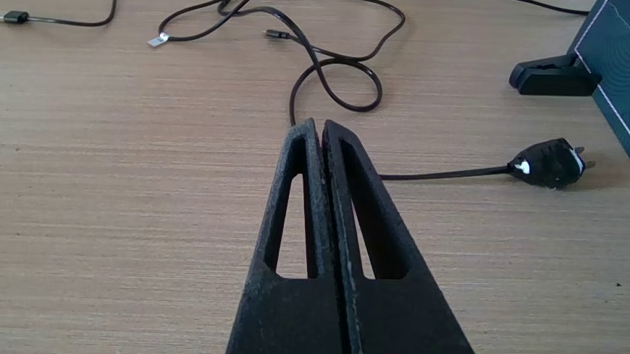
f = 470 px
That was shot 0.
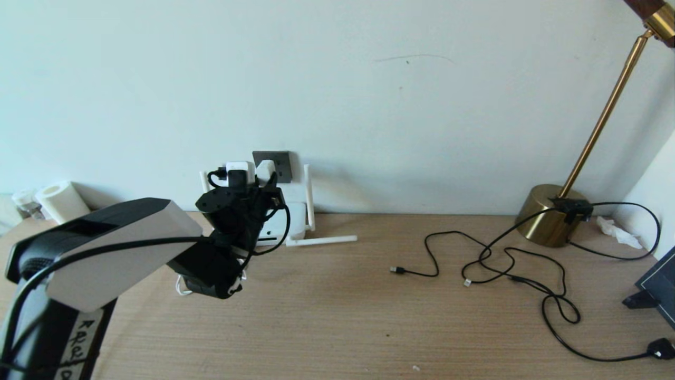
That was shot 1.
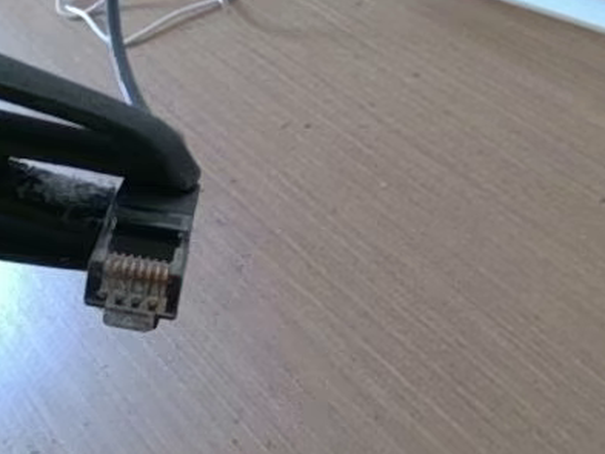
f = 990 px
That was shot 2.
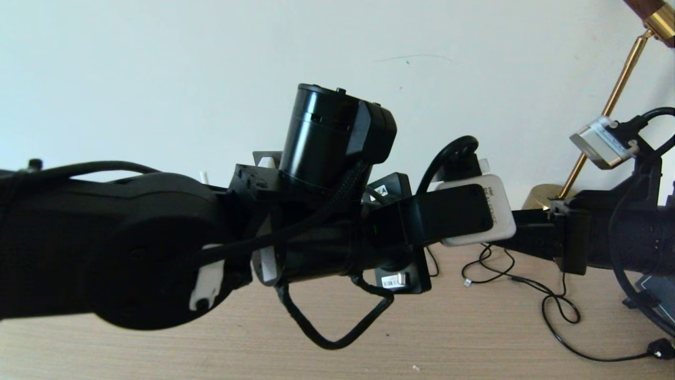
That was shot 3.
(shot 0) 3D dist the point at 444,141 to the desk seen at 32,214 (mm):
283
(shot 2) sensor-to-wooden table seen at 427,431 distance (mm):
384
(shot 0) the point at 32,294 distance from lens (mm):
244
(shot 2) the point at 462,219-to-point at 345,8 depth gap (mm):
90
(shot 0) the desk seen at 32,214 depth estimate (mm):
275
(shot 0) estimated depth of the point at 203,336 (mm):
239
